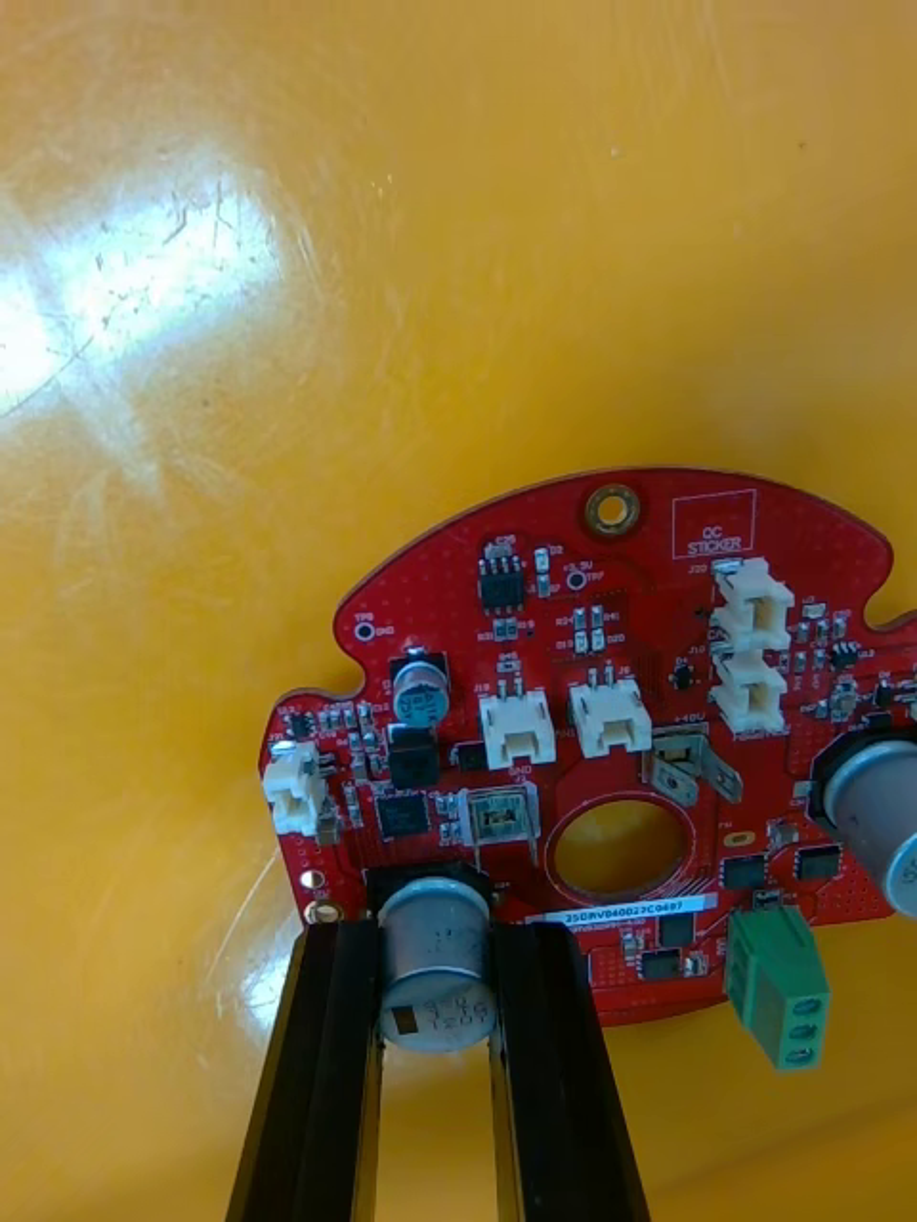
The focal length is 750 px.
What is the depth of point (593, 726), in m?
0.094
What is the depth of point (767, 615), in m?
0.093
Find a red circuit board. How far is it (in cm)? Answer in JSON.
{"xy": [658, 592], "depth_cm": 9.5}
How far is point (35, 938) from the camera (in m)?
0.114
